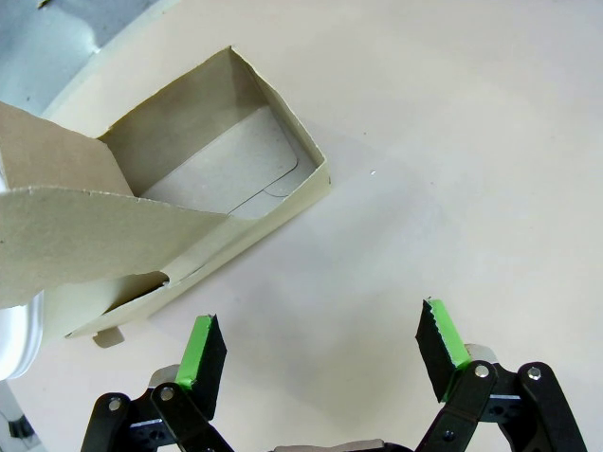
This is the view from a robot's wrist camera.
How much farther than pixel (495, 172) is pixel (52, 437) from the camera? 4.0 cm, approximately.
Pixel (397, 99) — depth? Its depth is about 24.2 cm.
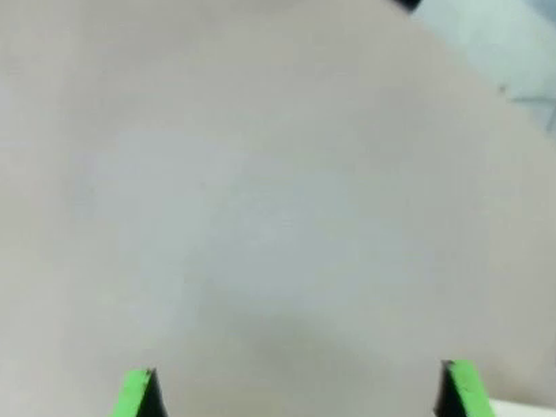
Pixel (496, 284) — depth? Its depth is about 34.4 cm.
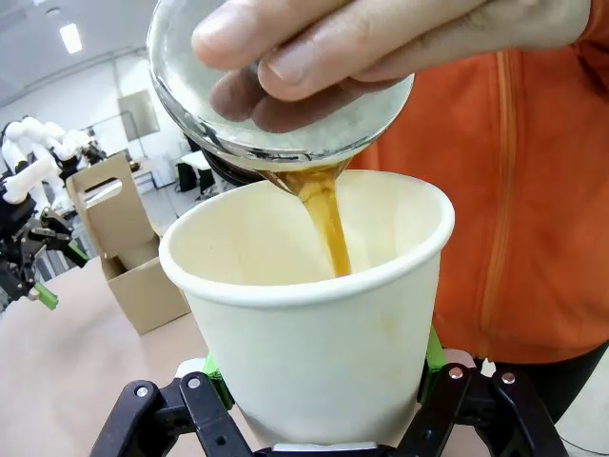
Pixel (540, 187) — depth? Its depth is about 19.9 cm.
